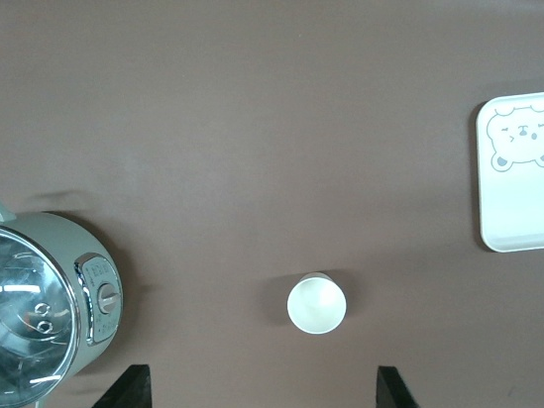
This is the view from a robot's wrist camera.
**Give the straight-line distance between the white cup and the tool tip. (Unit: centimeters)**
37.5 cm.

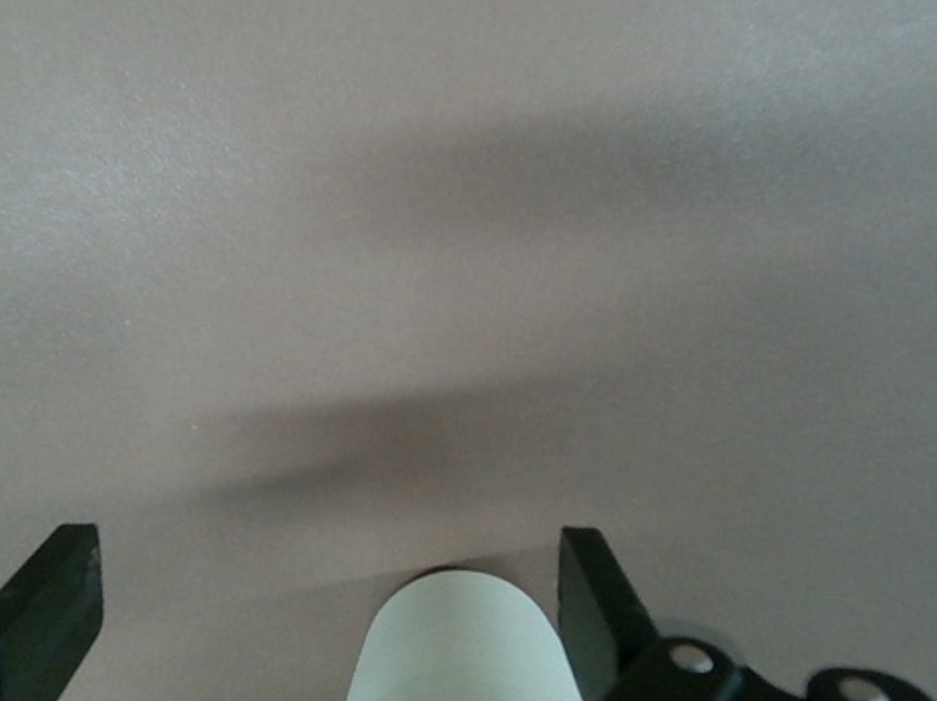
**Give the straight-line distance between the white cup and the tool tip. (Unit: centimeters)**
4.1 cm.

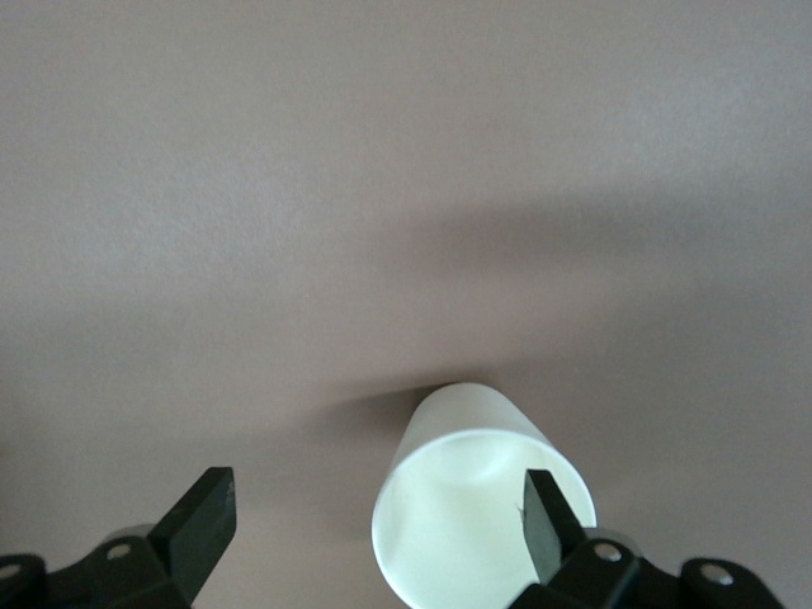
**Give the straight-line distance between the white cup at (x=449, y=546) and the tool tip. (Unit: centimeters)**
6.2 cm.

